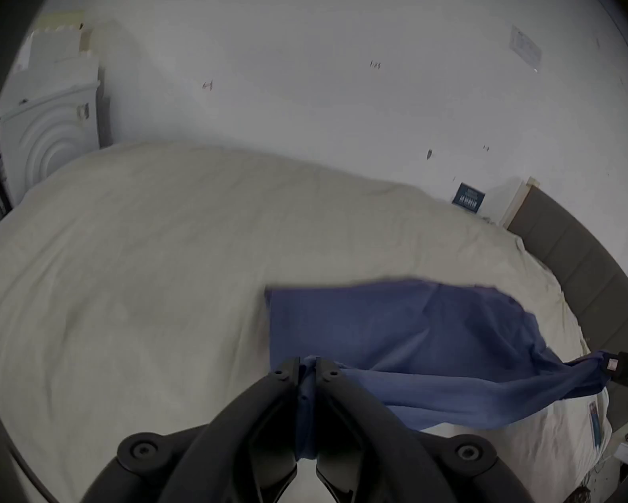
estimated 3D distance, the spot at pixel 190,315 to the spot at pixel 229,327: 5.1 centimeters
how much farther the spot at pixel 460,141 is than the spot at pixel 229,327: 54.8 centimeters
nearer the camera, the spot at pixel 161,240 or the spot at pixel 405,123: the spot at pixel 161,240
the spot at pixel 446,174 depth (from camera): 89.3 centimeters
